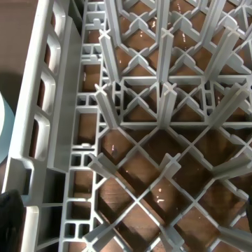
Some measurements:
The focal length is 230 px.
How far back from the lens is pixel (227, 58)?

211 millimetres or so.

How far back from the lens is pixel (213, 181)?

223 millimetres or so.

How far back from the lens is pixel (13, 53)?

305 millimetres or so.

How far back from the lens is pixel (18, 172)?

163 millimetres or so.

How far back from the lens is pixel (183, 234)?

221 millimetres or so.

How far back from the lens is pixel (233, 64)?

256 millimetres or so.

